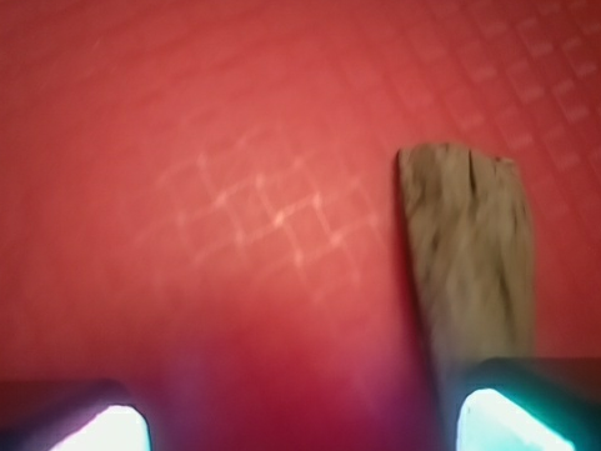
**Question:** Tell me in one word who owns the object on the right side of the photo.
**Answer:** Unknown

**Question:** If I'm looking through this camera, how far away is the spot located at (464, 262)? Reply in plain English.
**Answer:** Judging by eye, the spot located at (464, 262) is 7.8 centimeters from the camera.

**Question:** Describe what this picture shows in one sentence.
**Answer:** A rough, brownish, wood-like piece lies on a red textured surface, with two brightly lit gripper tips at the bottom edge of the view.

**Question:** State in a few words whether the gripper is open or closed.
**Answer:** It is open.

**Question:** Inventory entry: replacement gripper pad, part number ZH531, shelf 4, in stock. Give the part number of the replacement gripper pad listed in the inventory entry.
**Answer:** ZH531

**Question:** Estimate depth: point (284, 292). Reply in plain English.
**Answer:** Point (284, 292) appears at a camera distance of 8.0 centimeters.

